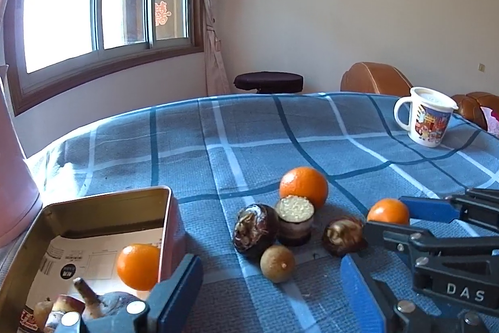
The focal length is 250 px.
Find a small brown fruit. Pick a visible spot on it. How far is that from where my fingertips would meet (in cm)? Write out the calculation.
Where the fingertips would meet: pixel (270, 258), depth: about 13.1 cm
Small brown fruit: pixel (277, 264), depth: about 16.7 cm
Ahead = object depth - fingertip depth = 16.7 - 13.1 = 3.6 cm
Right of the fingertips: about 0.5 cm
Down from the fingertips: about 1.4 cm
Distance = sqrt(ahead^2 + right^2 + down^2) = sqrt(3.6^2 + 0.5^2 + 1.4^2) = 3.9 cm
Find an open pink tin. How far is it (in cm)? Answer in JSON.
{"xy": [77, 209], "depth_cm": 18.3}
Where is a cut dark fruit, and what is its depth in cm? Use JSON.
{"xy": [295, 221], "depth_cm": 19.4}
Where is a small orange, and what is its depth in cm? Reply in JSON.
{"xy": [388, 212], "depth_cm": 16.6}
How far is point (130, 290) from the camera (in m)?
0.158
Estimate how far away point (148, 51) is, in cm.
133.5
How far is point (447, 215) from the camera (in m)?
0.154
